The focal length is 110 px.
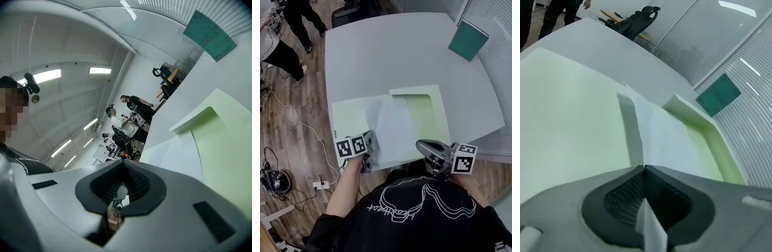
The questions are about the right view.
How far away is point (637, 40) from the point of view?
7.290 ft

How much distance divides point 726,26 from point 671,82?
1.013m

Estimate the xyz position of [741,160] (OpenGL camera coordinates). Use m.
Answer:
(0.654, -0.257, -0.611)

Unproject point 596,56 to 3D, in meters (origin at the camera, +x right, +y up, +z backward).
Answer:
(-0.151, 0.207, -0.273)

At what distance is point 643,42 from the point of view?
1.988 m

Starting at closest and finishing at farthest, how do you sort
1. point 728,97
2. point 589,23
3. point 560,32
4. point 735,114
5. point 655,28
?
point 560,32 < point 589,23 < point 728,97 < point 735,114 < point 655,28

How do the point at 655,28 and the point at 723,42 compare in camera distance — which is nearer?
the point at 723,42

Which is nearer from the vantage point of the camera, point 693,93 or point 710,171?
point 710,171

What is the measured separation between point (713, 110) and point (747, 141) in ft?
1.109

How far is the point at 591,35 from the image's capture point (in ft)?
1.080

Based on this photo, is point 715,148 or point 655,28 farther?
point 655,28

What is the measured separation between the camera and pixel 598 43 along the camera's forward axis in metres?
0.325

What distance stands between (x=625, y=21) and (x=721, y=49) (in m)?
1.088

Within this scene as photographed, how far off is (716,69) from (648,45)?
1593 mm

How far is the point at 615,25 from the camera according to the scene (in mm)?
995

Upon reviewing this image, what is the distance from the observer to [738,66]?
0.650 metres

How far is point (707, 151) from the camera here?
30.6 centimetres

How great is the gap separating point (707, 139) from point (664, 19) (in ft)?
7.781

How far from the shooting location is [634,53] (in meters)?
0.497

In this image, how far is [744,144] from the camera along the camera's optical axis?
61.9 centimetres

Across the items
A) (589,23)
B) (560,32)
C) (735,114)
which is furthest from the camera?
(735,114)

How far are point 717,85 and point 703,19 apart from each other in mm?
1114

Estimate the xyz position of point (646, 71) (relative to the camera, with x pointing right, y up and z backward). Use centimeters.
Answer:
(0.1, 23.7, -43.9)
